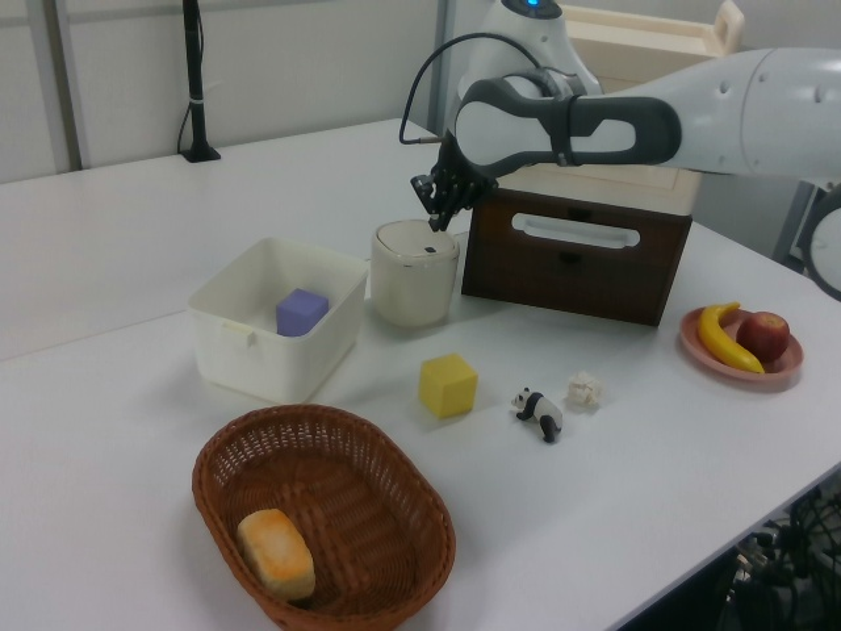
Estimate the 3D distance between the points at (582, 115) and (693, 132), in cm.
10.2
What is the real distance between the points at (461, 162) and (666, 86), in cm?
34.3
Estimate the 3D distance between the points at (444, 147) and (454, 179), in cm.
5.0
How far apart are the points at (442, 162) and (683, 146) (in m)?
0.39
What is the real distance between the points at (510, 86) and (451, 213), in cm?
31.4
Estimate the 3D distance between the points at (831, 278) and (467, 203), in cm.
58.7
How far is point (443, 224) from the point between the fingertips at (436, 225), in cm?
1.2
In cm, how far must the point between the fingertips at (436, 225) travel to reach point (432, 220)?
2.7
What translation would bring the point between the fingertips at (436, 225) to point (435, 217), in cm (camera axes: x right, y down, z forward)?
-0.2, -0.8, -3.0
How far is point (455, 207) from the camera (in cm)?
111.0
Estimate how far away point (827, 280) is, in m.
0.60
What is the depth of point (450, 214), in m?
1.12
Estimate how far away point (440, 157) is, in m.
1.04
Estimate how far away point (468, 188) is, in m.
1.07
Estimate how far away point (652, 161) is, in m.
0.73
